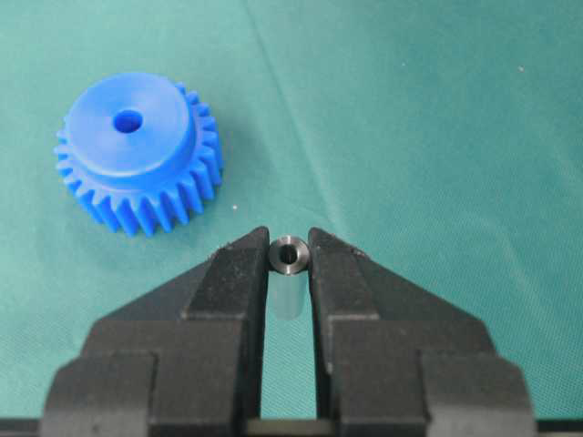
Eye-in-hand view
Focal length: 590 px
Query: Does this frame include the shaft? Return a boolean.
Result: True
